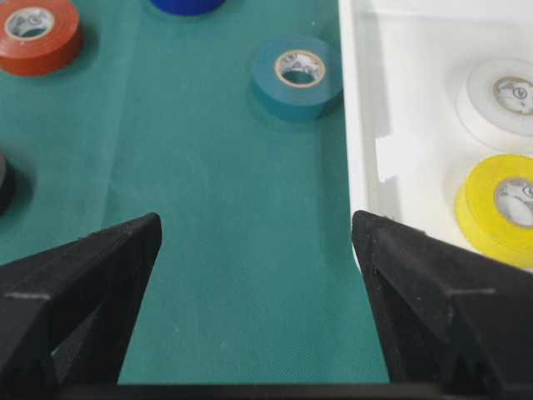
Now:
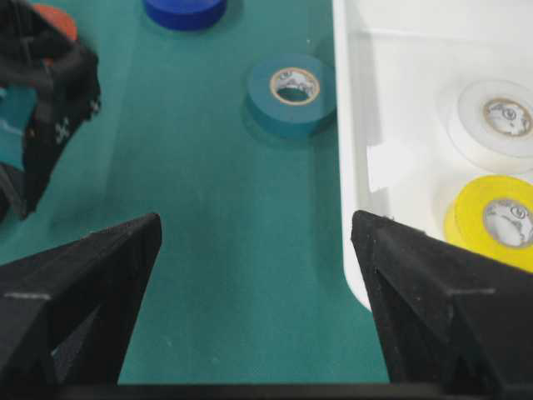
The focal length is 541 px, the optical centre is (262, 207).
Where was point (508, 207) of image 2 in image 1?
[520, 187]
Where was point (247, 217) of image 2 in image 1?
[254, 202]
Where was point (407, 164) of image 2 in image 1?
[416, 146]
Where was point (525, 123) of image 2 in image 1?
out of view
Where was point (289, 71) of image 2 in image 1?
[294, 53]
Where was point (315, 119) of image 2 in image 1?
[321, 101]
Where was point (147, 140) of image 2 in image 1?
[152, 126]
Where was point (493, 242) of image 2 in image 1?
[506, 222]
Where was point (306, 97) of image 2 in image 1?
[312, 79]
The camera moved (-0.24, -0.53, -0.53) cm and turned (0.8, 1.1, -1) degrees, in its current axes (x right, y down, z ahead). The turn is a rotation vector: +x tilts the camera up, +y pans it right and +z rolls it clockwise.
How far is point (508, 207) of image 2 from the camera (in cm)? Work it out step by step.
Match in image 1: (520, 187)
Lens distortion: small
With the camera's turn undone = (520, 187) rotated by (-0.8, -1.1, 1) degrees = (508, 199)
Disparity in y = 199 - 207 = -8 px, too small to triangulate
Depth by eye ≈ 35.5 cm
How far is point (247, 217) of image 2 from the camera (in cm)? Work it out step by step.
Match in image 1: (254, 202)
Lens distortion: small
With the camera's turn undone = (254, 202) rotated by (-0.8, -1.1, 1) degrees = (244, 209)
Disparity in y = 209 - 217 = -8 px, too small to triangulate
Depth by eye ≈ 35.9 cm
